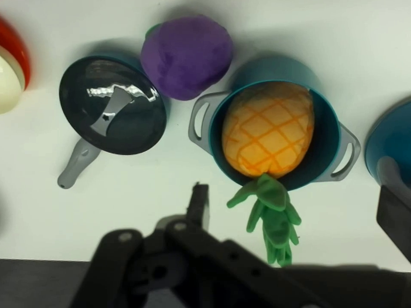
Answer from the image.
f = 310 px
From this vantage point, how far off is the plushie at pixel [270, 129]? 9.6 in
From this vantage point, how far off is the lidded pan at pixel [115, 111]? 12.6 in
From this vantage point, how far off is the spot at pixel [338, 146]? 9.9 in
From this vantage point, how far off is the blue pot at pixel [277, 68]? 10.5 in
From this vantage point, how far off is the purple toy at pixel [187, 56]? 10.3 in
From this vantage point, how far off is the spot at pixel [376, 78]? 11.9 in
